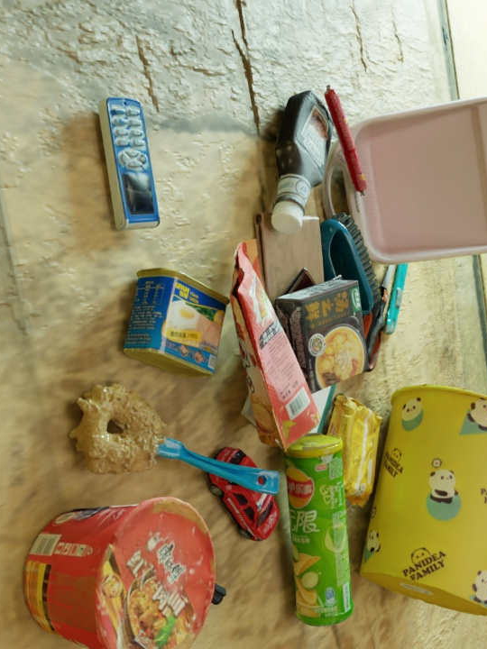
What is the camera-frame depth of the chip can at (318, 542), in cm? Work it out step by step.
Opposite edges: (312, 433), (324, 626)
True size across the view ≈ 22.8 cm
Apparent size = sqrt((324 - 312)^2 + (626 - 433)^2) = 193 px
Focal length ≈ 830 px
Depth = focal length * true size / apparent size = 830 * 22.8 / 193 = 98.1 cm
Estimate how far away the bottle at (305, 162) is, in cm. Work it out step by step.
Opposite edges: (315, 93), (282, 234)
True size across the view ≈ 17.6 cm
Apparent size = sqrt((315 - 282)^2 + (234 - 93)^2) = 145 px
Depth = focal length * true size / apparent size = 830 * 17.6 / 145 = 100.7 cm
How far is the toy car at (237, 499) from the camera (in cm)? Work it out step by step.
Opposite edges: (214, 454), (270, 534)
True size across the view ≈ 10.7 cm
Apparent size = sqrt((270 - 214)^2 + (534 - 454)^2) = 98 px
Depth = focal length * true size / apparent size = 830 * 10.7 / 98 = 90.6 cm
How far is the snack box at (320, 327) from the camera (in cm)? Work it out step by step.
Opposite edges: (311, 285), (348, 378)
True size across the view ≈ 11.9 cm
Apparent size = sqrt((348 - 311)^2 + (378 - 285)^2) = 100 px
Depth = focal length * true size / apparent size = 830 * 11.9 / 100 = 98.8 cm
